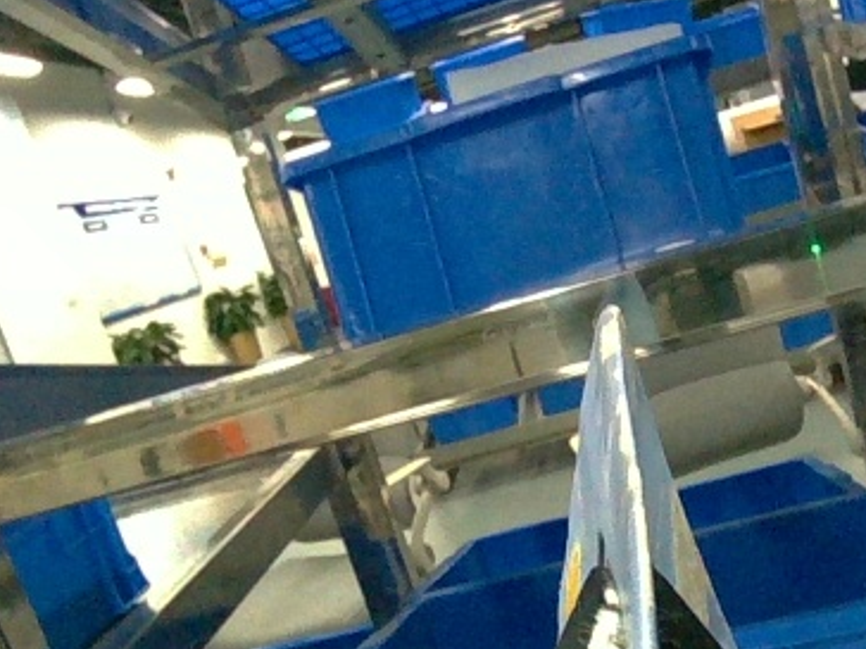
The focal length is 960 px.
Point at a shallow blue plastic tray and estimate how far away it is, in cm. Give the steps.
Location: (550, 181)
Edge pixels: (323, 249), (718, 134)
Size in the image = √((718 - 323)² + (249 - 134)²) = 411 px
Physical size ≈ 33.0 cm
Distance from the camera = focal length × physical size / size in the image = 960 × 33.0 / 411 = 77.1 cm
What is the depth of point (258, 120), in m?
1.137
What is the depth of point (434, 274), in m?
0.780
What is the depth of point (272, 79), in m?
1.116
